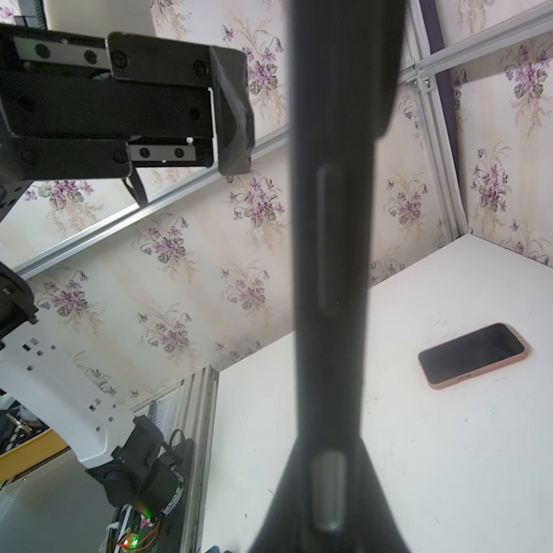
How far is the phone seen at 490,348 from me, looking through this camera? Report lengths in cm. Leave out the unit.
48.3

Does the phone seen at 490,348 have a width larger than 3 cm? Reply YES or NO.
YES

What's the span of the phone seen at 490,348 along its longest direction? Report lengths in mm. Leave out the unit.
148

